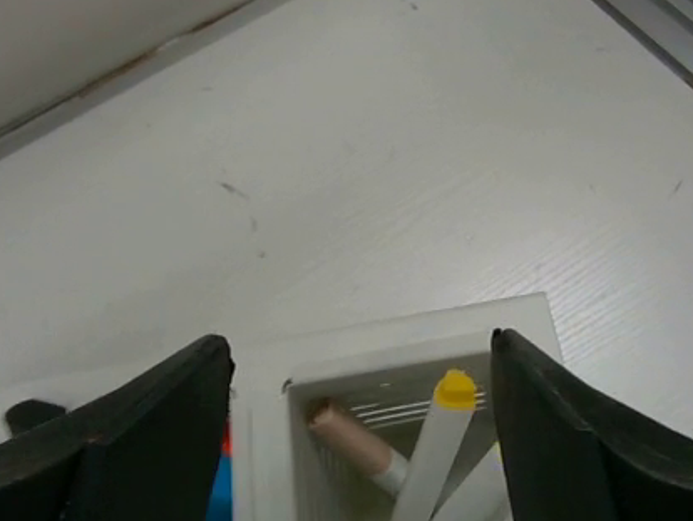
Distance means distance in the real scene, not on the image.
The estimated distance from the spot at <186, 433> to the spot at <489, 87> is 33.5 centimetres.
Measured point to point, the spot at <426, 245> and the spot at <497, 490> are 19.0 centimetres apart.
Of the spot at <186, 433> and the spot at <426, 245>, the one in front from the camera's view is the spot at <186, 433>.
Comparing the spot at <431, 377> and the spot at <372, 79>, the more distant object is the spot at <372, 79>.
